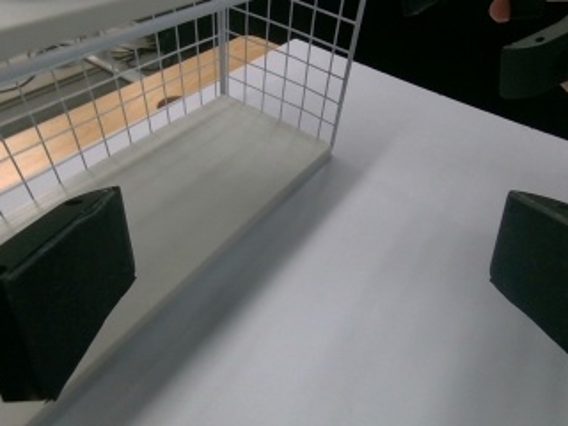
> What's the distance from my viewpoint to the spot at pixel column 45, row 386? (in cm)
Roughly 6.4 cm.
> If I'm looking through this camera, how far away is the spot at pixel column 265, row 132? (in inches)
It's about 16.4 in away.
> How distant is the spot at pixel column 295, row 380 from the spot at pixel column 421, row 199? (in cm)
22.6 cm or so.
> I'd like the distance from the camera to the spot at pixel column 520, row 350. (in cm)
The camera is 28.2 cm from the spot at pixel column 520, row 350.
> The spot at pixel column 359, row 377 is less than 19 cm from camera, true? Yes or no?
No.
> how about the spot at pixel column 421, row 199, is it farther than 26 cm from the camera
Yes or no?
Yes.
